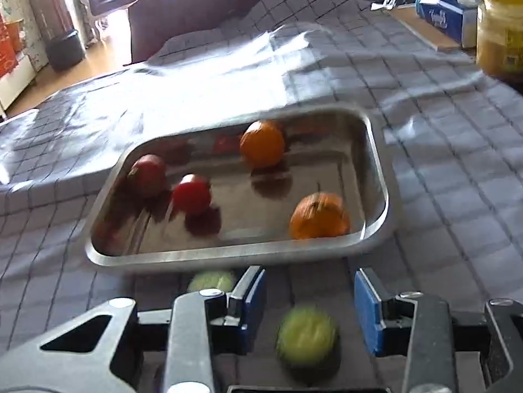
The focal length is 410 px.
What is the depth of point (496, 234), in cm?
27.5
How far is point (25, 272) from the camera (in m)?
0.310
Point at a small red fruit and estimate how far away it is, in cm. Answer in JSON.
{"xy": [192, 195], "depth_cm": 32.7}
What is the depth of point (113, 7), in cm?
369.6
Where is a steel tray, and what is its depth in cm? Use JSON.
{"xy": [336, 153], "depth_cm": 37.3}
